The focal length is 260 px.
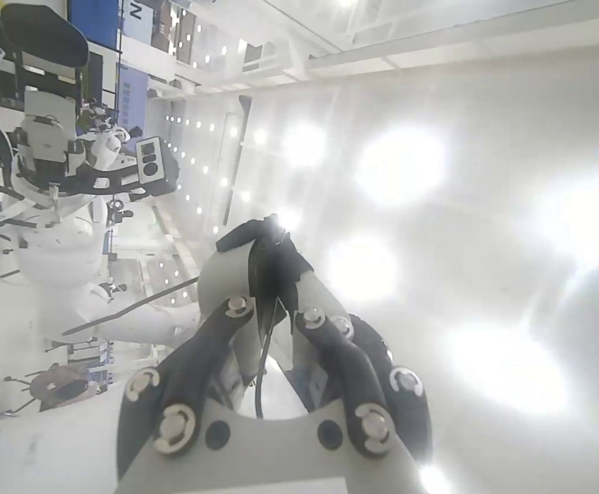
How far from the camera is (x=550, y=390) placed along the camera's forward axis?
5.390 feet

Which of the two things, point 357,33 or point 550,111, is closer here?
point 550,111

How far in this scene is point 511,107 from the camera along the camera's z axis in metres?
2.08

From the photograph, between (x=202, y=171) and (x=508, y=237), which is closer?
(x=508, y=237)

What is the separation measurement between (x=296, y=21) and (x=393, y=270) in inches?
115.30

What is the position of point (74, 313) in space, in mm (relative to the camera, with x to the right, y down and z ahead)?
(-409, 121, 441)

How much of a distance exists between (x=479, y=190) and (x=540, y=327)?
1.05m

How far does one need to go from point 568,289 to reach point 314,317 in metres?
2.38

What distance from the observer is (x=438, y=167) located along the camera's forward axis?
2.37m

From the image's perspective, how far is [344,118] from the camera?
3319 mm

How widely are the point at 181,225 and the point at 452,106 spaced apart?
6.50 metres

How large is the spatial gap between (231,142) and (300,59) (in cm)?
307.7

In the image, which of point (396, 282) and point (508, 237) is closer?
point (508, 237)

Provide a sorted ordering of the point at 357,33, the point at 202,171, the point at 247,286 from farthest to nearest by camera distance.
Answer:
1. the point at 202,171
2. the point at 357,33
3. the point at 247,286

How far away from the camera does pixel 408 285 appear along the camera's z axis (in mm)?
2620

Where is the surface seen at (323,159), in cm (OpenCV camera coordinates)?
(29.8, -114.8, 346.8)

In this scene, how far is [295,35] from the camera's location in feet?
10.04

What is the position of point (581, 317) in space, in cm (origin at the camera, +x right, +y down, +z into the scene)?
(173.4, 44.1, 175.5)

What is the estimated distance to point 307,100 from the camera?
3.89 m

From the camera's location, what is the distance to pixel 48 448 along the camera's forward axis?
0.28 metres

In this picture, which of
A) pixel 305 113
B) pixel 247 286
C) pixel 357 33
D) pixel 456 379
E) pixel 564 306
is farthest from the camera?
pixel 305 113

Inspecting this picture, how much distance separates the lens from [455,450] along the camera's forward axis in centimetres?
223.6

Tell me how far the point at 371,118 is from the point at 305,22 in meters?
1.28
